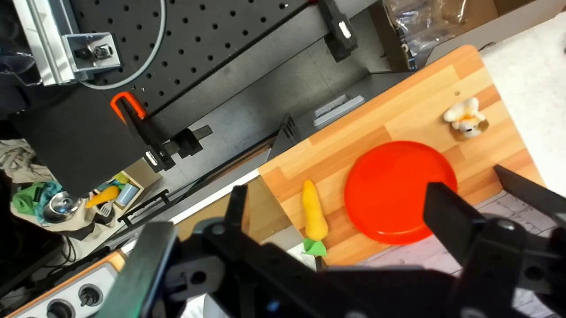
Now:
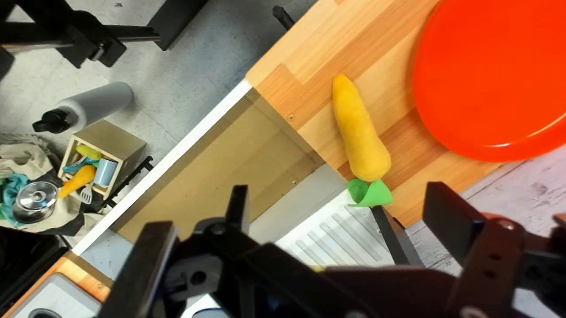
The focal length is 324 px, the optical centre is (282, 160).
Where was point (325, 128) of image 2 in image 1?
[296, 205]
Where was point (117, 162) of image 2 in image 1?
[139, 189]
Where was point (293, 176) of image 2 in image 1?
[273, 227]
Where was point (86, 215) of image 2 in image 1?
[96, 225]
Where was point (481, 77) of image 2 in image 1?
[380, 196]
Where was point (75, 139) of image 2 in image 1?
hidden
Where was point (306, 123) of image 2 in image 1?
[285, 200]
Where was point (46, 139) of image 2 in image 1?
hidden
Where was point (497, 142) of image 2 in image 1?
[386, 232]
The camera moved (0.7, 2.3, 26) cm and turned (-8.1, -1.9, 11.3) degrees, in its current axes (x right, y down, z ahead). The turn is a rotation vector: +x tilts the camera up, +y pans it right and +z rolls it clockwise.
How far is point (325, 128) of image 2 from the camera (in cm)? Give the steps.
Match in image 1: (296, 205)
Lens distortion: small
Without the rotation = (296, 205) rotated by (8.1, 1.9, -11.3) degrees = (311, 155)
Disparity in y = 155 - 128 = 27 px
Pixels from centre = 155 - 160 = -5 px
Depth = (focal length × move down - pixels from centre × move ahead) / disparity = (324 × 2.3 - (-5) × 26) / 27 = (745.2 - (-130)) / 27 = 875.2 / 27 = 32.4 cm
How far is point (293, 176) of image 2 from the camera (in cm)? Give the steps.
Match in image 1: (273, 227)
Lens distortion: small
Without the rotation = (273, 227) rotated by (8.1, 1.9, -11.3) degrees = (292, 180)
Disparity in y = 180 - 176 = 4 px, too small to triangulate
Depth ≈ 46.8 cm
